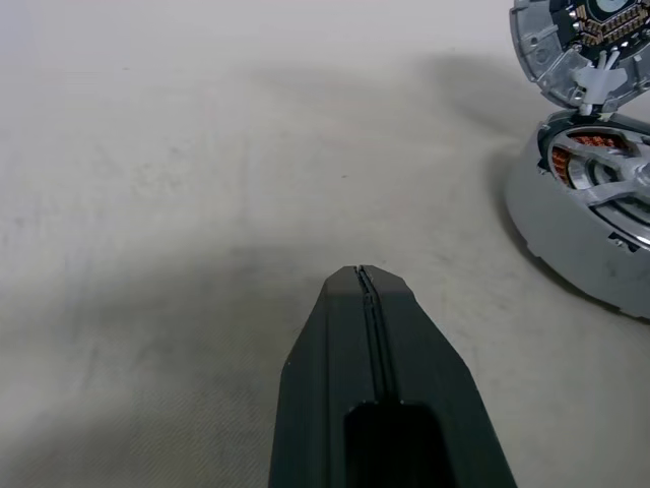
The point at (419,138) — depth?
Roughly 182 mm from the viewpoint.
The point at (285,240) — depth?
Roughly 131 mm from the viewpoint.
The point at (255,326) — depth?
Roughly 109 mm from the viewpoint.
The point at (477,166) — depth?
Roughly 173 mm from the viewpoint.
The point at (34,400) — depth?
Roughly 91 mm from the viewpoint.
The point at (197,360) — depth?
Roughly 101 mm from the viewpoint.
